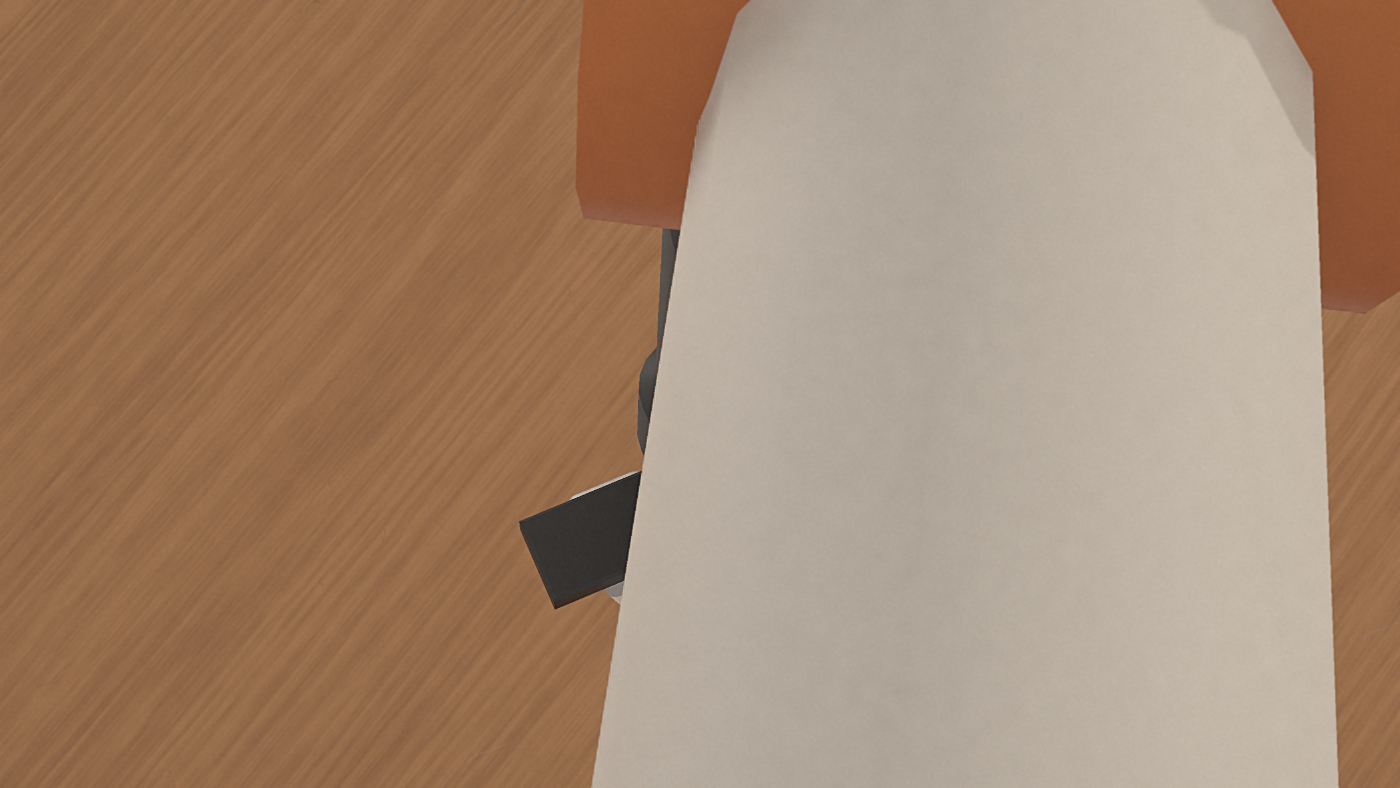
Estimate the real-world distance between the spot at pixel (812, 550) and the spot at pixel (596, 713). 1.348 m
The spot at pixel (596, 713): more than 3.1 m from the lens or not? nope
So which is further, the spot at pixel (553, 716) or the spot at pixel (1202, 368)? the spot at pixel (553, 716)
